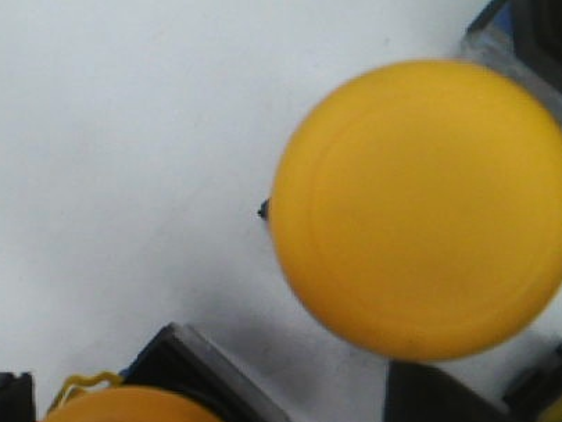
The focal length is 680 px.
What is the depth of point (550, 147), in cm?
8.4
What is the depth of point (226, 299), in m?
0.16
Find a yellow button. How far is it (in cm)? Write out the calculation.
Pixel: (425, 200)
Opposite edges: (371, 348), (483, 68)
Size in the image = sqrt((483 - 371)**2 + (348 - 68)**2) = 302 px
True size ~ 3.8 cm
Depth = focal length * true size / size in the image = 680 * 3.8 / 302 = 8.6 cm
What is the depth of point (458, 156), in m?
0.09
